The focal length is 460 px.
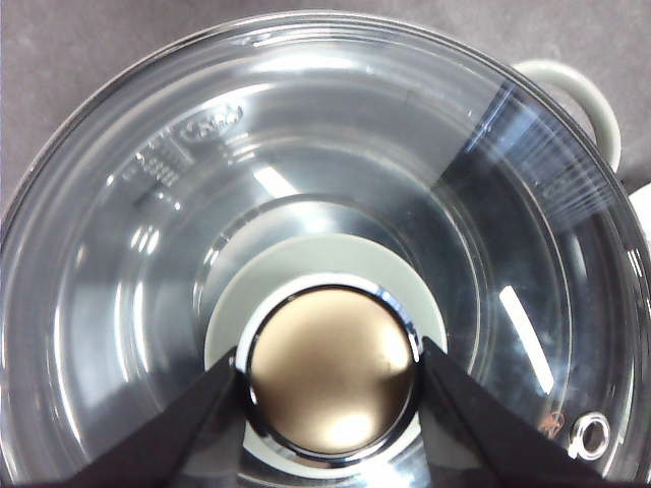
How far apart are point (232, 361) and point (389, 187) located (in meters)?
0.174

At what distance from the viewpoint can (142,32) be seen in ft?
1.009

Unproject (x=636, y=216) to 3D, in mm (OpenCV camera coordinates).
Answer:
(115, -11, 179)

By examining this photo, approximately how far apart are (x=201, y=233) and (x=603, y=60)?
307 millimetres

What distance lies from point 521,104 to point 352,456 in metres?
0.147

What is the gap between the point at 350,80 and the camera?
19.6 cm

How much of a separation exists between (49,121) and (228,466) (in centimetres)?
29.1

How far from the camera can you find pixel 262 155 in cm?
24.0

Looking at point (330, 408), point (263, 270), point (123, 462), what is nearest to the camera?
point (123, 462)

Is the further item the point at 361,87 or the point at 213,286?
the point at 213,286

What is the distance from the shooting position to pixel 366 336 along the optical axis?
0.369 ft

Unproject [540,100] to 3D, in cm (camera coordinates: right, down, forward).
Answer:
(7.9, -5.6, 18.1)

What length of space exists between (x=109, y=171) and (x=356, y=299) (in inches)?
4.98

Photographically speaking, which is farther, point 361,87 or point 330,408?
point 361,87

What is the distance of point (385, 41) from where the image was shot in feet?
0.585

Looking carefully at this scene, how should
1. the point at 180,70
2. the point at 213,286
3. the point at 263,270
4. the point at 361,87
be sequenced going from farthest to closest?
the point at 213,286
the point at 361,87
the point at 180,70
the point at 263,270

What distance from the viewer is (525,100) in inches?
7.20

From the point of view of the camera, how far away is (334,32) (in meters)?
0.176

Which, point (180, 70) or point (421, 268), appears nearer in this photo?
point (180, 70)

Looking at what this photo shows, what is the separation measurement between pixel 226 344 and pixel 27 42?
0.946ft

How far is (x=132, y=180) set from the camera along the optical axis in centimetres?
19.8

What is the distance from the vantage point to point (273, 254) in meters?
0.144

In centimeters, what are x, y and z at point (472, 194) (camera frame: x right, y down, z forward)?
(6.9, -2.5, 23.7)
